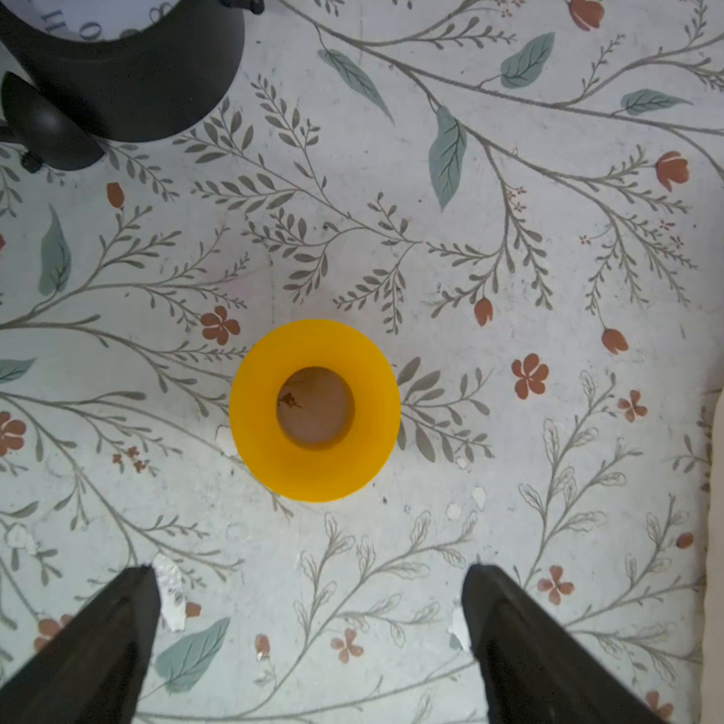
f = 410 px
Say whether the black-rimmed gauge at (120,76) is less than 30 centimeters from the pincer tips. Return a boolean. True
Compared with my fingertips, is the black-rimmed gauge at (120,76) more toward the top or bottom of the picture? Top
